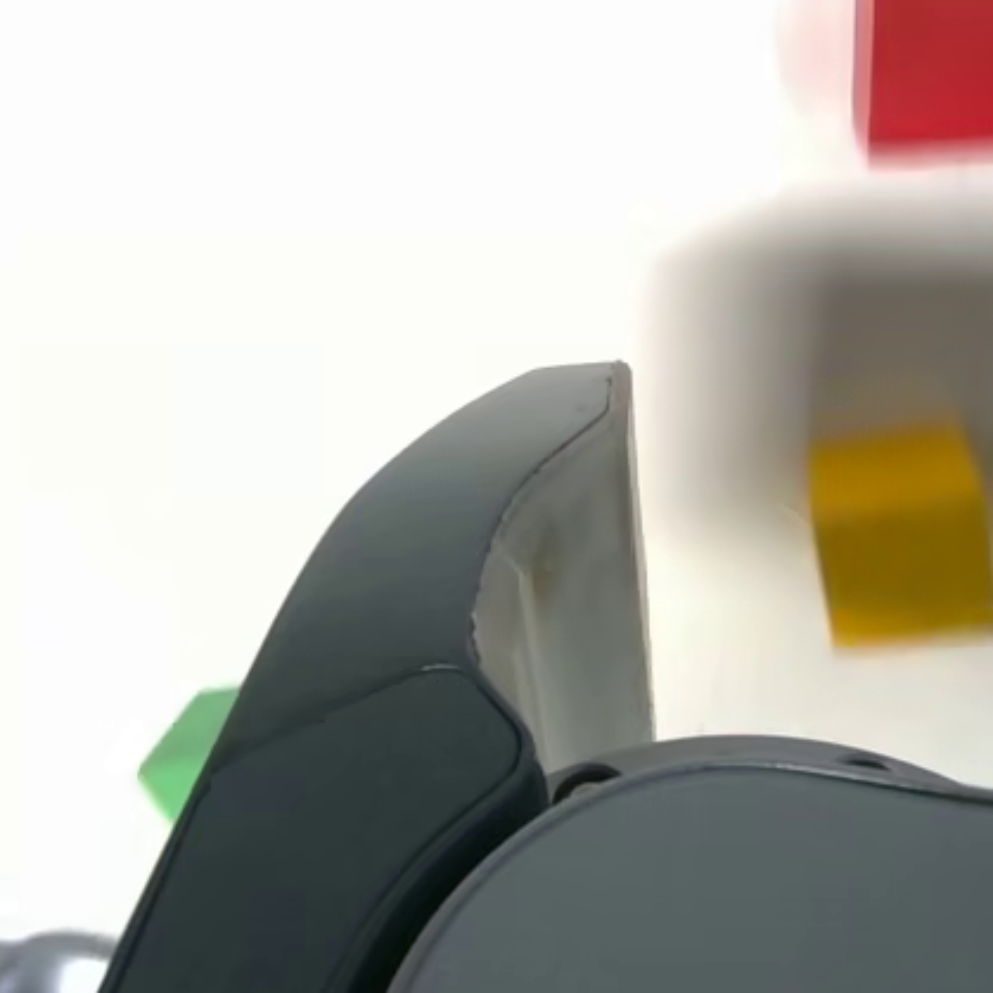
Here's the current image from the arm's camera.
Could you tell me whether the yellow cube at [899, 532] would fit into a gap 6.3 cm wide? (yes/no)
Yes.
Which is farther from the spot the photo was taken from, the red cube at [982, 31] or the yellow cube at [899, 532]?
The yellow cube.
Measure the yellow cube at [899, 532] to the red cube at [982, 31], straight line. I need it in centimeters.
Around 10.8 cm.
